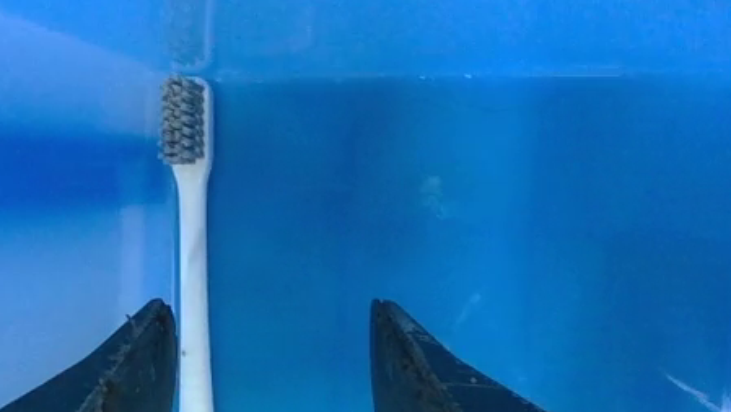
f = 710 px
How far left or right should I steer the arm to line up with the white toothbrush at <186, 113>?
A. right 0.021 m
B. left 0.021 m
B
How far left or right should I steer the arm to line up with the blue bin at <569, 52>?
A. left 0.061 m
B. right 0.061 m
B
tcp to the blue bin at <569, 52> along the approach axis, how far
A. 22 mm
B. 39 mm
B
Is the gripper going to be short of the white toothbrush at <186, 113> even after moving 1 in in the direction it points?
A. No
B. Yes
B
